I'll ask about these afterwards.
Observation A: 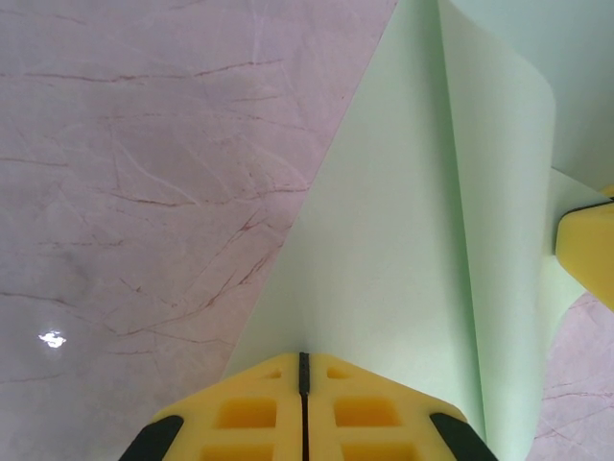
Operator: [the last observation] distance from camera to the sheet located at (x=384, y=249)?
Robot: 9 cm
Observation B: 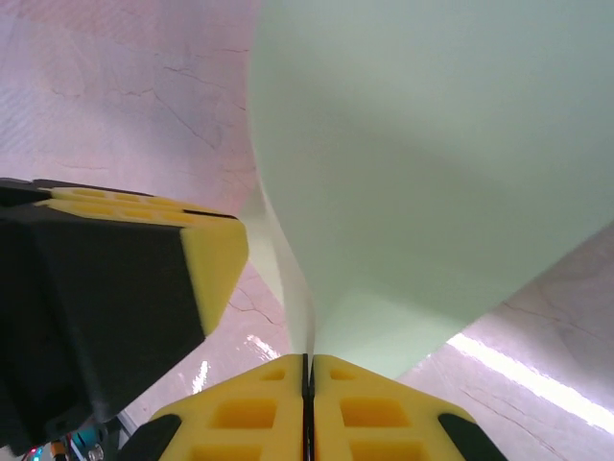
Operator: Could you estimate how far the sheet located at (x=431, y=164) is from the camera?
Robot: 11 cm
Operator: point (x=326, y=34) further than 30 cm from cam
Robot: No
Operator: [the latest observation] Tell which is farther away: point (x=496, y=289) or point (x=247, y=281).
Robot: Point (x=247, y=281)
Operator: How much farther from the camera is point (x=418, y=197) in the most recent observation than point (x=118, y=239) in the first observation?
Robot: 4 cm
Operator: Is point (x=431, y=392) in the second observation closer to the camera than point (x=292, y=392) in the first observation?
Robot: No
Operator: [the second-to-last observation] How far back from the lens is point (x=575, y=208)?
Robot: 11 cm
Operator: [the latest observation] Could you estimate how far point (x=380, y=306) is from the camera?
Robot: 13 cm
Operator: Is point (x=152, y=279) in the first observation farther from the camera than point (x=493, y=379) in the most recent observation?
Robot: No
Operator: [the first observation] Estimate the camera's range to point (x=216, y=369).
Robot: 9 cm
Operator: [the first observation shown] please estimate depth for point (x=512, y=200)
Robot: 10 cm
